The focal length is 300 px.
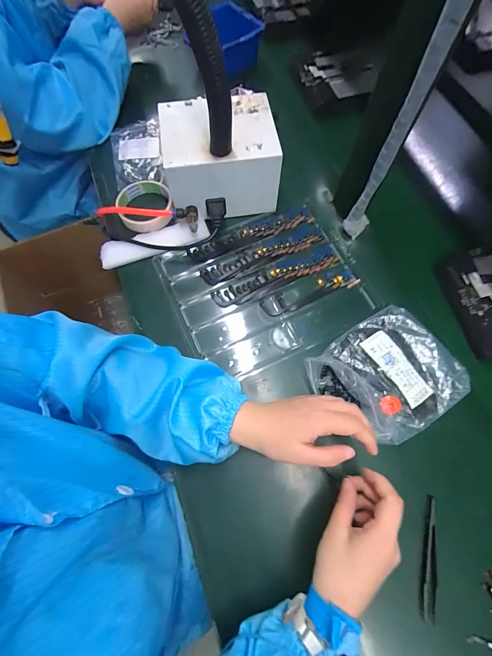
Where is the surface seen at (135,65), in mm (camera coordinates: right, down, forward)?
(-251, -599, 687)

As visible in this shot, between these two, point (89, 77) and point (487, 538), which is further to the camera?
point (89, 77)

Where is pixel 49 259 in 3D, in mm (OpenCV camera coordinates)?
(-494, -172, 758)

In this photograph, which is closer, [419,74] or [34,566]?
[34,566]

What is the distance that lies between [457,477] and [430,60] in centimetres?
42.2

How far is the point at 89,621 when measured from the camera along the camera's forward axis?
0.681ft

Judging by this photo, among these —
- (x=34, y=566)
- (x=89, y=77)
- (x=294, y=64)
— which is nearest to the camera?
(x=34, y=566)

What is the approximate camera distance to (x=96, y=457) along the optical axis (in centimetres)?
29.7

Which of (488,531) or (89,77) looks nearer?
(488,531)

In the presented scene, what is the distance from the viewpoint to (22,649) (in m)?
0.168

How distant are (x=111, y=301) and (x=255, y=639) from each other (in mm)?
933

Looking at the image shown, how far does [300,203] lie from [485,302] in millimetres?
302

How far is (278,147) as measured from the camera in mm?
392

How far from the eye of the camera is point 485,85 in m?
0.706

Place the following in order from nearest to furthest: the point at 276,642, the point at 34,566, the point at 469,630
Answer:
1. the point at 34,566
2. the point at 276,642
3. the point at 469,630

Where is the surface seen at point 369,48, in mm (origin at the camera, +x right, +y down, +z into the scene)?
(247, -561, 605)

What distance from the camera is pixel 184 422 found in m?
0.312

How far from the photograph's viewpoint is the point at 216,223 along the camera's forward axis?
43.7cm

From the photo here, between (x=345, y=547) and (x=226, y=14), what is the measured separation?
0.883 m

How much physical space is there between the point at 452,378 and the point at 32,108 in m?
0.725

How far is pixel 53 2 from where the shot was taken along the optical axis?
0.600m

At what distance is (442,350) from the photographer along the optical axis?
38.2cm

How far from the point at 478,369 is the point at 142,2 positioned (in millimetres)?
870
